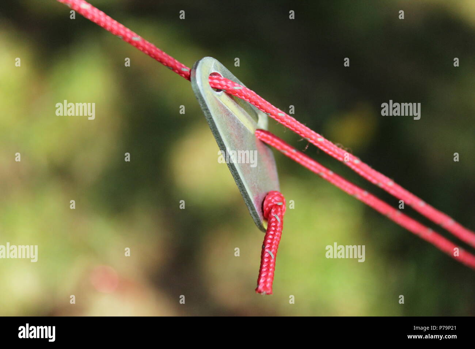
**I'd like the distance from the camera to the red cord seen at column 270, row 240. Answer in mm.**
Around 129 millimeters.

**What depth does the camera see the spot at pixel column 206, row 84 at in mm?**
Around 120 millimeters.

**What's the depth of the spot at pixel column 256, row 138 in this frame in mm?**
Around 136 millimeters.

